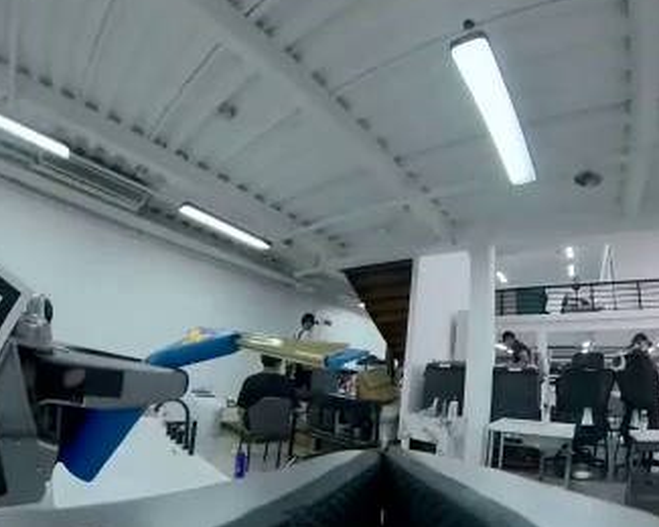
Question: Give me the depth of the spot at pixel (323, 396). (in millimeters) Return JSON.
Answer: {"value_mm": 3650}

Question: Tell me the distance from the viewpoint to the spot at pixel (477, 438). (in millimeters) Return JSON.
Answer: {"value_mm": 2574}

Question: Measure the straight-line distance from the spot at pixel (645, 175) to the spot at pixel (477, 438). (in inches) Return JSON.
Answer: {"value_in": 114.9}

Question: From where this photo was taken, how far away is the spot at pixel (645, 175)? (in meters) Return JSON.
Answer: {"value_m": 1.658}

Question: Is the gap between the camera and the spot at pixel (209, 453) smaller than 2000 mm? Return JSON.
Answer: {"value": false}

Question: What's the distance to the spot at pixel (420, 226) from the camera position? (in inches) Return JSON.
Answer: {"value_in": 150.2}

